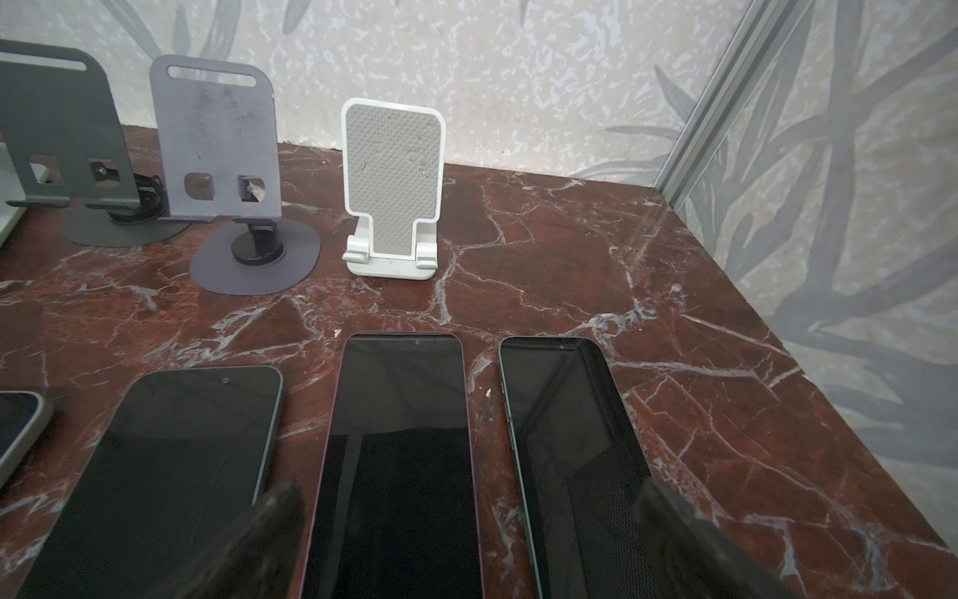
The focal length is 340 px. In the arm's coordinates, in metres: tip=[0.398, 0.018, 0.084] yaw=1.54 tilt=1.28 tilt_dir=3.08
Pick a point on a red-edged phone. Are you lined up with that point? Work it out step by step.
Red-edged phone: at (399, 415)
Spot straight below the gripper: (442, 555)
Offset right in the picture ~ -0.026 m
Offset up in the picture ~ 0.056 m
Picture right, in the arm's axes = (cos(yaw), sin(yaw)) = (cos(1.54), sin(1.54)) = (0.031, 1.000)
Picture up, in the arm's axes = (-sin(yaw), cos(yaw)) = (-1.000, 0.031)
Move = offset right * picture right + offset up * picture up = -0.026 * (0.031, 1.000) + 0.056 * (-1.000, 0.031) = (-0.057, -0.024) m
New position = tip + move = (0.398, 0.018) + (-0.057, -0.024) = (0.341, -0.006) m
Length of the move = sqrt((-0.057)**2 + (-0.024)**2) = 0.062 m
Lined up (within 0.02 m)? 0.062 >= 0.02, so no
